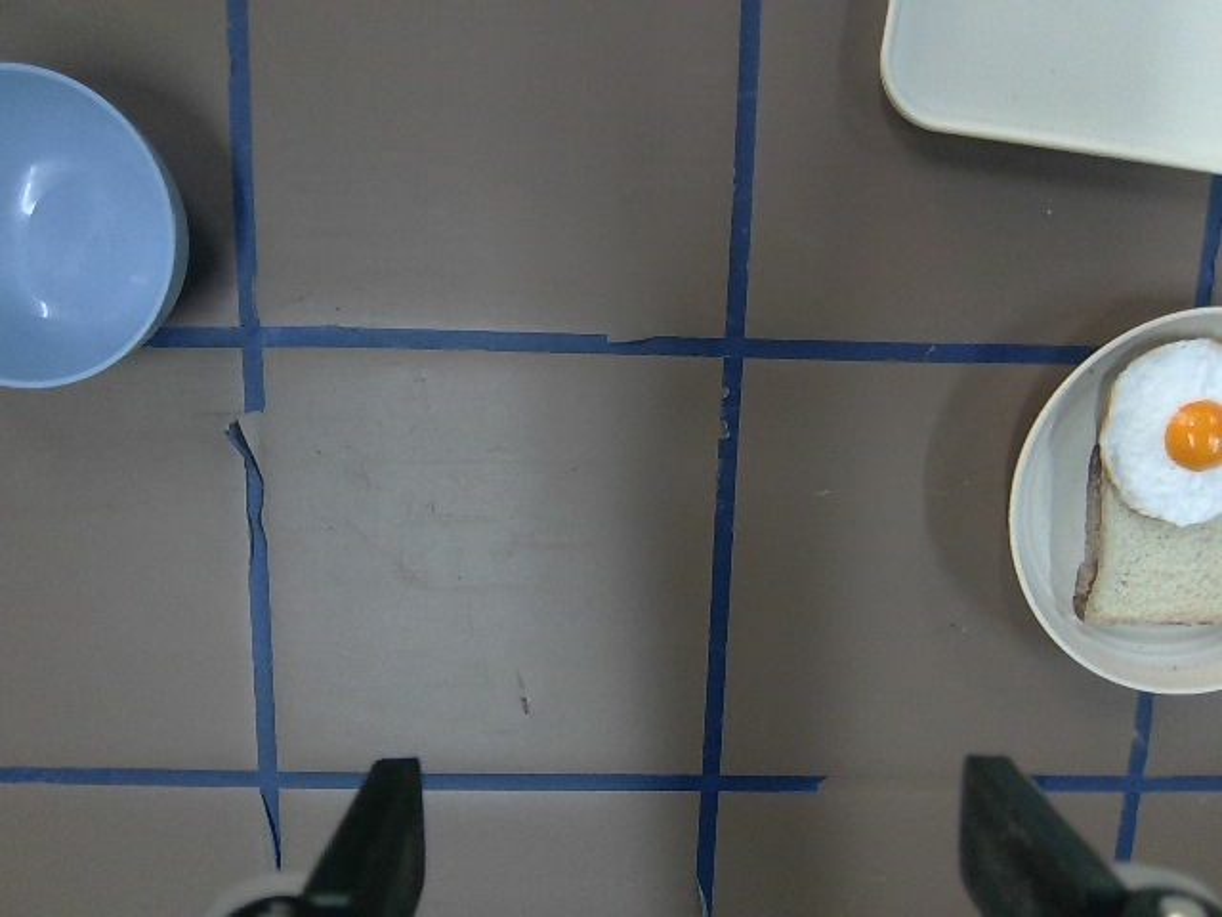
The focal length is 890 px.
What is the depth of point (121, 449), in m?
0.445
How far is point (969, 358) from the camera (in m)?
0.453
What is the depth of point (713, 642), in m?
0.474
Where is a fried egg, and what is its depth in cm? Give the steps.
Pixel: (1159, 438)
Edge pixels: (1160, 346), (1160, 518)
Apparent size = 518 - 346 = 172 px
Physical size ≈ 8.6 cm
Distance = focal length × physical size / apparent size = 890 × 8.6 / 172 = 44.5 cm
